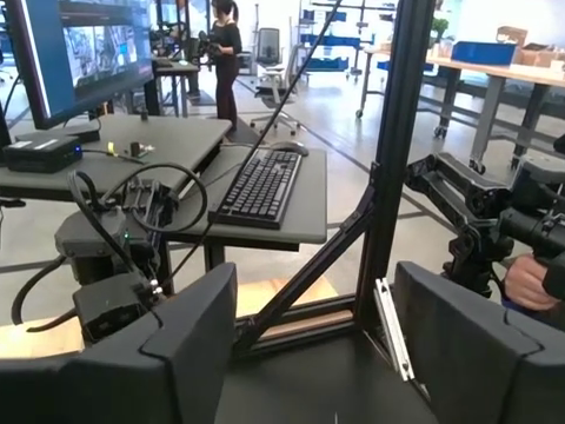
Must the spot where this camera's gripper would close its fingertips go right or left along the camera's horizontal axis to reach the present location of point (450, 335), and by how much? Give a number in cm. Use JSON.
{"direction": "right", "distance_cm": 2.4}

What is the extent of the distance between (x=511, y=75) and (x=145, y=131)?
10.610ft

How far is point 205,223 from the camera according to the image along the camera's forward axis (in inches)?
32.71

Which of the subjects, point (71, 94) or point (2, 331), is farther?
point (71, 94)

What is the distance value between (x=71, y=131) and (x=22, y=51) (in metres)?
0.371

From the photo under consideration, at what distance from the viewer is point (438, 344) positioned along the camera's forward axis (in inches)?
3.24

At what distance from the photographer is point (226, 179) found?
1.009m

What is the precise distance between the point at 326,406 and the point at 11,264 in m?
2.448

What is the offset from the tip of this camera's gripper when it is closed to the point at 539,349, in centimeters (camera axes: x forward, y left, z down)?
(-5.0, -3.0, 0.2)

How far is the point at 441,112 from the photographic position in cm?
457.2

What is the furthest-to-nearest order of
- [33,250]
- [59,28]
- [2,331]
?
[33,250], [59,28], [2,331]

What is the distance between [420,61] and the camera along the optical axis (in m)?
0.459

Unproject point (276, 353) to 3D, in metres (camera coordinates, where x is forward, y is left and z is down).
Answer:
(0.595, 0.010, 0.223)

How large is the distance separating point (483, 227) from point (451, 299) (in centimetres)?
66.9

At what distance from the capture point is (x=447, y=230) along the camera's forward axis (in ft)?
9.154

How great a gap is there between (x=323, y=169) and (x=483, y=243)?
22.39 inches

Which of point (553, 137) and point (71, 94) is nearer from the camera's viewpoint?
point (71, 94)

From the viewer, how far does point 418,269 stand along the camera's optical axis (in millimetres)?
98

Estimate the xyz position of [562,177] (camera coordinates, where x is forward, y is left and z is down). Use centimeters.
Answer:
(53.3, -39.6, -4.9)

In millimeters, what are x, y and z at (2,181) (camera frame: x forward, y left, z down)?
(820, 606, -65)

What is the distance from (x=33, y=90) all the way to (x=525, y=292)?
3.067ft

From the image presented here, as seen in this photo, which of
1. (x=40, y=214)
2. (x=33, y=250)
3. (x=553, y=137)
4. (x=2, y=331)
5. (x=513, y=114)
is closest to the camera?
(x=2, y=331)

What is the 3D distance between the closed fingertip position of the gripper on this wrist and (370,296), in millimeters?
551

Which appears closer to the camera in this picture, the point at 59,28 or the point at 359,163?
the point at 59,28

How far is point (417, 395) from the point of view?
536 mm

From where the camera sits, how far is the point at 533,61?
3.650 m

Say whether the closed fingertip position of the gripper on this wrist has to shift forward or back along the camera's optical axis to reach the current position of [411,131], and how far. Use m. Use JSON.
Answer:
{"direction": "forward", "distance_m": 0.396}
